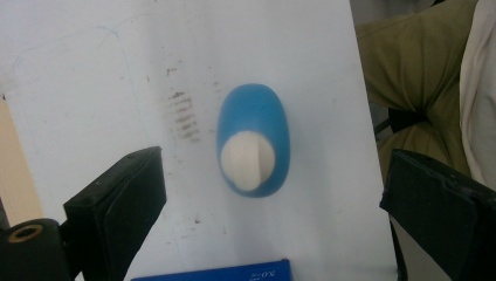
width across the white cap: 3.2 centimeters
the white cap camera range: 14.3 centimeters
